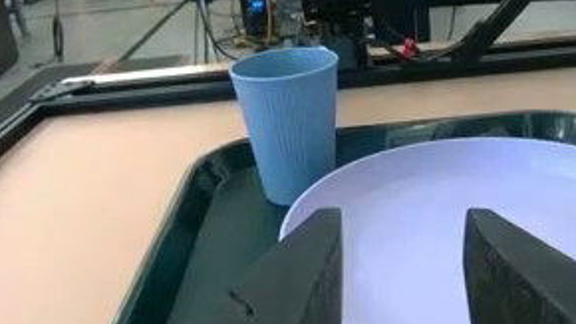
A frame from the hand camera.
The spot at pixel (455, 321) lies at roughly 37cm from the camera.
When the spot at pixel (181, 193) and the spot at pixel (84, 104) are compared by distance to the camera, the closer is the spot at pixel (181, 193).
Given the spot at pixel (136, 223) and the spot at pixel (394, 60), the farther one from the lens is the spot at pixel (394, 60).
